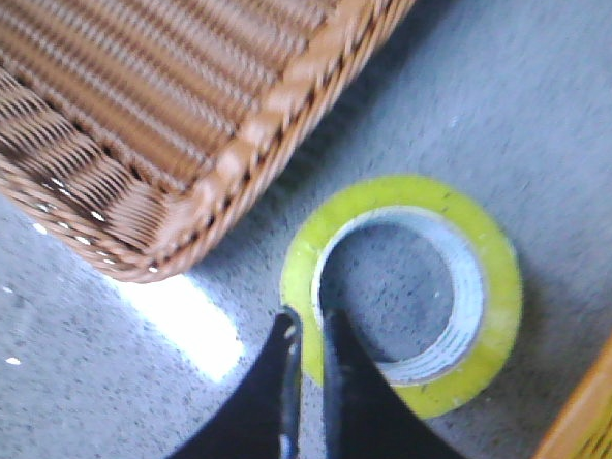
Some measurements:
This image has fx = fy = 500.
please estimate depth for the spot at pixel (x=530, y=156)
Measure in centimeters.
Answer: 28.7 cm from the camera.
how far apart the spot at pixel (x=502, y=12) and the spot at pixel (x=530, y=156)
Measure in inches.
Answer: ~3.4 in
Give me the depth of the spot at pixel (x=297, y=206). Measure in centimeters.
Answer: It's about 28.6 cm away.
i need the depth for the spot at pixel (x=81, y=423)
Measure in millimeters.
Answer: It's about 278 mm away.
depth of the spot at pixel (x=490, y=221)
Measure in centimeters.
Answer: I'd estimate 23.5 cm.
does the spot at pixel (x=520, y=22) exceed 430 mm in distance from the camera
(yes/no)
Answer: No
